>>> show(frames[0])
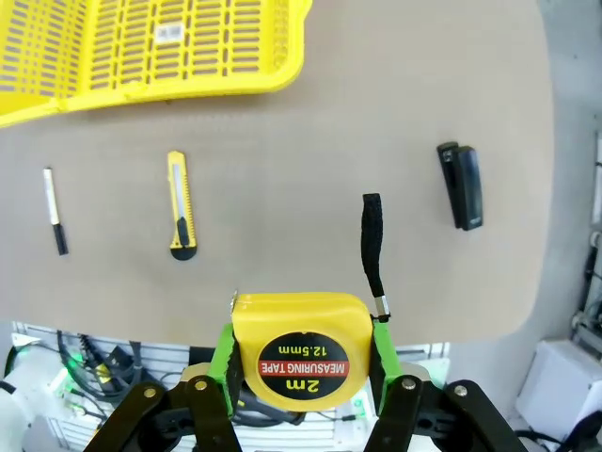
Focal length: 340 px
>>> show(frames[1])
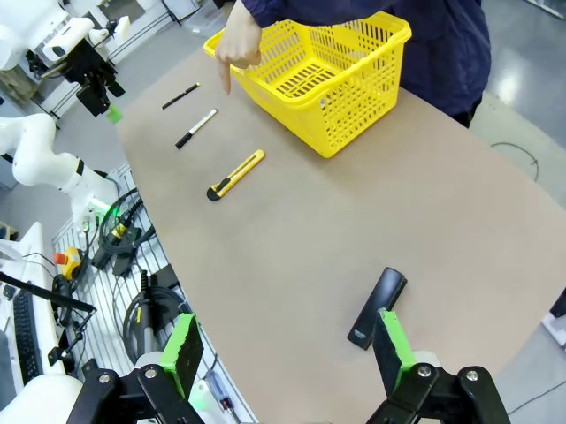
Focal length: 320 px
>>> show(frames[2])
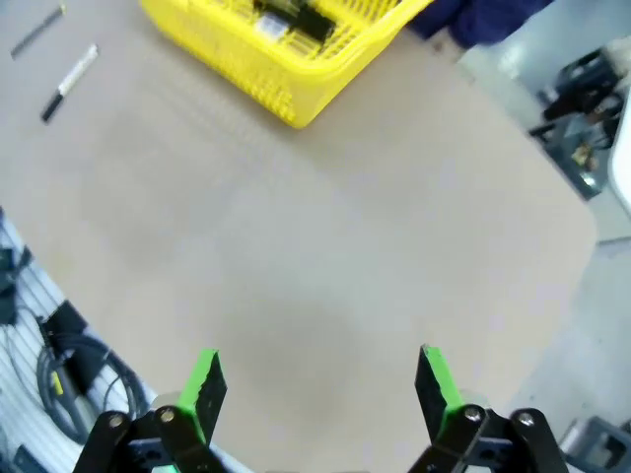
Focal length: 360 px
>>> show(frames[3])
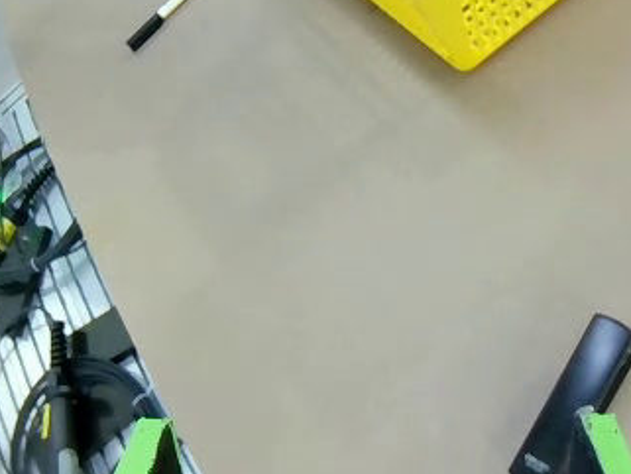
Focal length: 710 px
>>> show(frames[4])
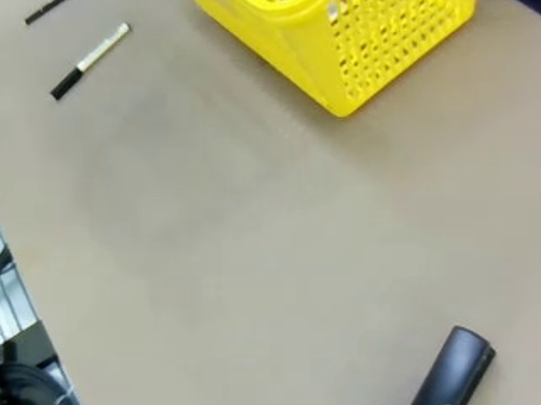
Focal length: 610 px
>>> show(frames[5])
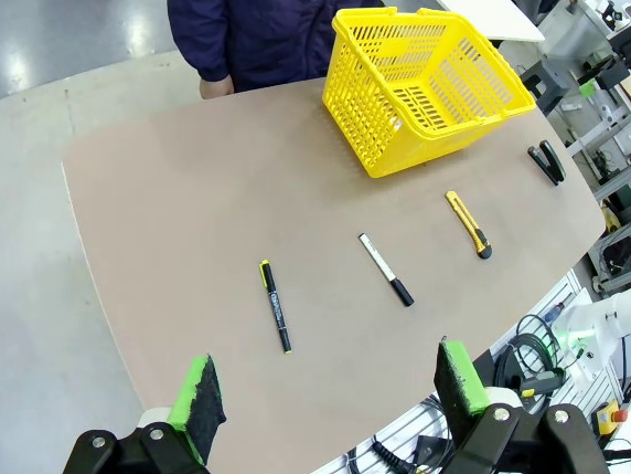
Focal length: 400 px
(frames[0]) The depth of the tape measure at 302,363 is 4.9 inches.
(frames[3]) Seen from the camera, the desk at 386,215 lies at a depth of 21.7 inches.
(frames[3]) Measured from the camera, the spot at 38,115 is 31.0 inches away.
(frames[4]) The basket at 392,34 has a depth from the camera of 20.7 inches.
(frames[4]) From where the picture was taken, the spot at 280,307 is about 20.4 inches away.
